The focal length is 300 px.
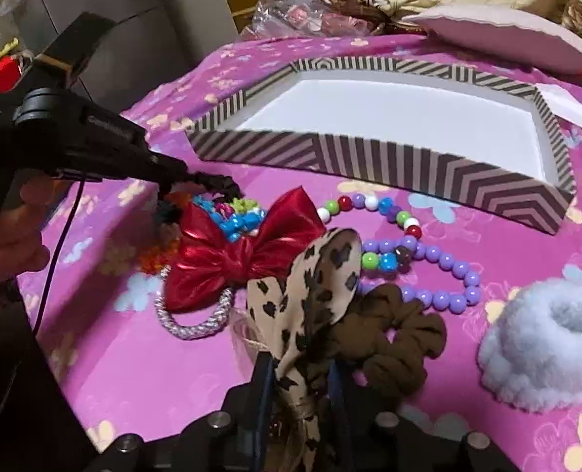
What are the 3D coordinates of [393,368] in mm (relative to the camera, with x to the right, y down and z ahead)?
(41, 52, 107)

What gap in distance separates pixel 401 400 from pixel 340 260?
2.61 inches

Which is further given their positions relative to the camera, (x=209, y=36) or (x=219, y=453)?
(x=209, y=36)

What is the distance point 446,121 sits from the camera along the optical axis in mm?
260

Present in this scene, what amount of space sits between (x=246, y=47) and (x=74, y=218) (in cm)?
68.6

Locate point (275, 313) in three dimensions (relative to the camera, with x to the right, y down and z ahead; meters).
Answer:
(-0.006, 0.031, 0.119)

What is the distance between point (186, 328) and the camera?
159mm

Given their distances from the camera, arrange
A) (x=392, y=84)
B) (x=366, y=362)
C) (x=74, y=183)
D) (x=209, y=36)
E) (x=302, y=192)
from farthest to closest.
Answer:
1. (x=209, y=36)
2. (x=74, y=183)
3. (x=392, y=84)
4. (x=302, y=192)
5. (x=366, y=362)

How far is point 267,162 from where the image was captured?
25.7cm

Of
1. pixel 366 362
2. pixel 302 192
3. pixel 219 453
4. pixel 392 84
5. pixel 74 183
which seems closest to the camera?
pixel 219 453

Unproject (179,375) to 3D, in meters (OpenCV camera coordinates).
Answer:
(-0.062, 0.074, 0.144)

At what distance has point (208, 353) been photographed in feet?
0.49

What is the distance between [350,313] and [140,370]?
128 millimetres

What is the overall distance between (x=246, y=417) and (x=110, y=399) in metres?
0.13

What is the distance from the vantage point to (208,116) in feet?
0.99

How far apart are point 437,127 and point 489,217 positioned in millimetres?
126

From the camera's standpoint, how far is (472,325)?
0.411 feet

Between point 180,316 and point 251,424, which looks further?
point 180,316

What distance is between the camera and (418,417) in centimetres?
10.3

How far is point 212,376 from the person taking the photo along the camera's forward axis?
0.14 m

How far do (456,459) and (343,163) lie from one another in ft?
0.64

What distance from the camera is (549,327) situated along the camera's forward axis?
7.1cm

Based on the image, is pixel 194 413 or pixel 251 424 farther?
pixel 194 413
